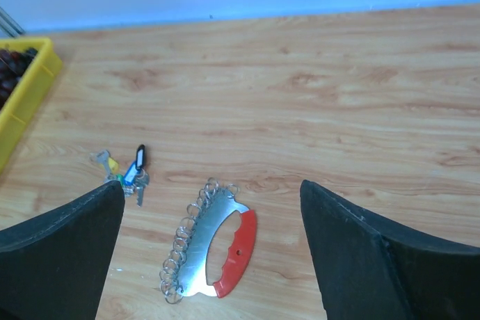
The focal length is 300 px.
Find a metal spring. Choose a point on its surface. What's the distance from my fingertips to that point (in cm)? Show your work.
Where the fingertips would meet: pixel (199, 187), depth ≈ 14.9 cm
Metal spring: pixel (197, 208), depth ≈ 43.3 cm
Forward = object depth − fingertip depth = 43.3 − 14.9 = 28.4 cm
Right of the fingertips ≈ -1.5 cm
Down from the fingertips ≈ 6.5 cm
Distance = √(forward² + right² + down²) = √(28.4² + (-1.5)² + 6.5²) = 29.2 cm
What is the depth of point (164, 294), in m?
0.390
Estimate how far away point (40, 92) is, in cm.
62.9
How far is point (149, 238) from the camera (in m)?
0.432
